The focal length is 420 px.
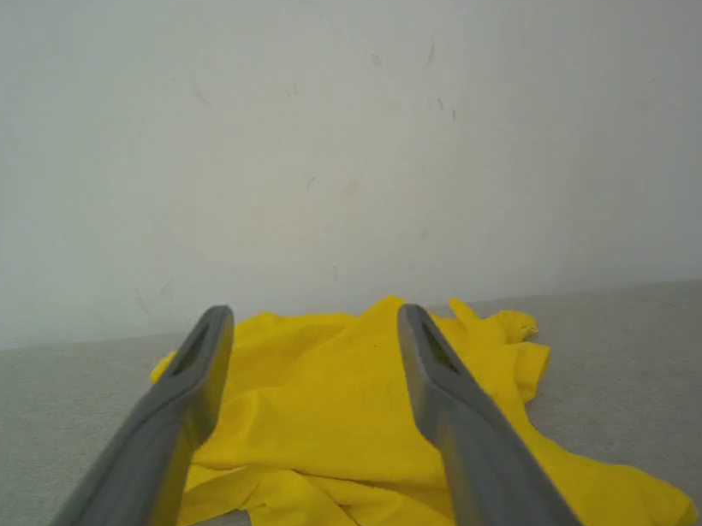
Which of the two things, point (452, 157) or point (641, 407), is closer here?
point (641, 407)

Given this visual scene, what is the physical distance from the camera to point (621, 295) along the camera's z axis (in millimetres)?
490

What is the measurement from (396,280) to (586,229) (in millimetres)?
296

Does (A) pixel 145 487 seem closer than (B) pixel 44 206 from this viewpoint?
Yes

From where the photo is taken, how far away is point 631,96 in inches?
22.11

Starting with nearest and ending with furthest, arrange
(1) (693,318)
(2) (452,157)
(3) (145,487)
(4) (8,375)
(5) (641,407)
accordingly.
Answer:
(3) (145,487), (5) (641,407), (4) (8,375), (1) (693,318), (2) (452,157)

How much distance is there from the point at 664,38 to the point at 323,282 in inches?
21.44

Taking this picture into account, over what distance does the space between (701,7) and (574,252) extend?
13.86 inches

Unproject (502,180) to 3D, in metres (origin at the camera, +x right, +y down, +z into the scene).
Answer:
(0.203, -0.112, 0.579)

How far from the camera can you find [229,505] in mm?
227

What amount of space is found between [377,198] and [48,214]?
40.6cm

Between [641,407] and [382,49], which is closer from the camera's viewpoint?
[641,407]

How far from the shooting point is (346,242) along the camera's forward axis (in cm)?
57.7

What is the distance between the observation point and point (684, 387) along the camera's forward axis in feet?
1.098

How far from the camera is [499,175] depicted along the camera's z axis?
576 millimetres

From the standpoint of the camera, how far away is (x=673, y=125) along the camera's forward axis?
0.592 metres

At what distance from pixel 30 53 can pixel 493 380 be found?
54.7 cm

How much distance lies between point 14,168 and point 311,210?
0.349 metres

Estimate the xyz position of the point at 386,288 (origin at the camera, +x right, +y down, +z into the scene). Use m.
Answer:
(0.050, 0.038, 0.619)

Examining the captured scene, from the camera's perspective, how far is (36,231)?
0.493m

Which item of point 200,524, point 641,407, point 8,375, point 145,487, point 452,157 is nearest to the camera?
point 145,487

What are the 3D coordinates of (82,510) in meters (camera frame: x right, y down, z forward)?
(-0.037, 0.034, 0.055)

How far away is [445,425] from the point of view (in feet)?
0.248
